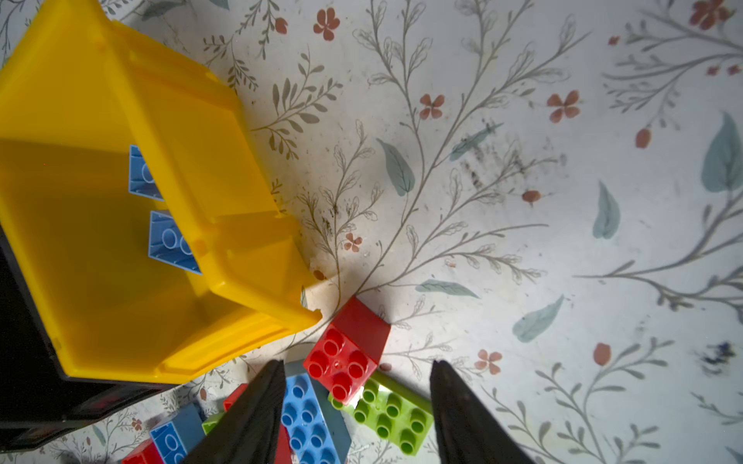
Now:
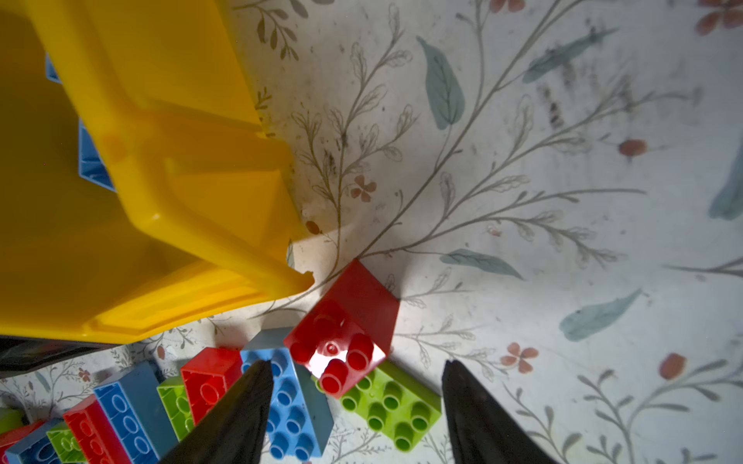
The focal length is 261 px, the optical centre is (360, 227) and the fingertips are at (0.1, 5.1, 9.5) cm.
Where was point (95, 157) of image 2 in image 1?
[160, 242]
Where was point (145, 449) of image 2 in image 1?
out of view
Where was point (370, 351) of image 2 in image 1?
[365, 363]
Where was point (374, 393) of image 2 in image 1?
[379, 406]
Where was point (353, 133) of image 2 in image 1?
[341, 204]
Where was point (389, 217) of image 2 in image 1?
[374, 261]
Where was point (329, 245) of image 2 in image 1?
[332, 287]
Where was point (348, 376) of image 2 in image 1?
[352, 385]
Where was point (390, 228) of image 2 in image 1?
[375, 269]
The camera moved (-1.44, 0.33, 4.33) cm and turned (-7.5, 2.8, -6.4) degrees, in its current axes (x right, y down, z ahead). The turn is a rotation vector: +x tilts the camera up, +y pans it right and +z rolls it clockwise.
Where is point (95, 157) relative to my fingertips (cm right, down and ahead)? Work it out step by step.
Same point in image 1: (160, 242)
Lens distortion: small
With the camera's turn undone = (160, 242) rotated by (7.5, -2.8, 6.4) degrees = (139, 184)
Shift in x = 139 - 95 = 44 px
Pixels from centre = 139 - 360 = -221 px
Depth = (focal length * move right - pixels from centre * move ahead) / shift = (261 * (-1.44) - (-221) * 4.33) / 44 = (-375.84 - (-956.93)) / 44 = 581.09 / 44 = 13.2 cm
Right of the camera: about -13.5 cm
Down from the camera: about -3.3 cm
Offset = (right, down, depth) - fingertips = (-13.5, -3.3, 13.2) - (0.1, 5.1, 9.5) = (-13.6, -8.4, 3.7) cm
Between the fingers? no
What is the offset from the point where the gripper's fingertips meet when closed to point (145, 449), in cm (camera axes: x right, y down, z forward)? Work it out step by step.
Same point in image 1: out of view, so can't triangulate
Depth by eye: about 18.2 cm
Right of the camera: about -15.1 cm
Down from the camera: about 14.6 cm
Offset = (right, down, depth) - fingertips = (-15.1, 14.6, 18.2) - (0.1, 5.1, 9.5) = (-15.2, 9.5, 8.7) cm
Between the fingers? no
